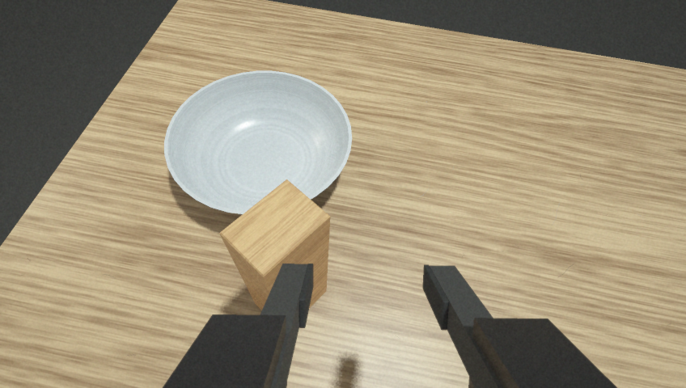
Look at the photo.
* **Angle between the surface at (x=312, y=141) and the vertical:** 57 deg
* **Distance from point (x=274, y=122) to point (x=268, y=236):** 9.3 in
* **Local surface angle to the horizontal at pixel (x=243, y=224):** 0 deg
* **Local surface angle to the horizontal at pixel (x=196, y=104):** 64 deg
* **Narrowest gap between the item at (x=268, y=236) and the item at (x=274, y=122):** 1.2 in
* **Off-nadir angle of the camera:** 32 deg
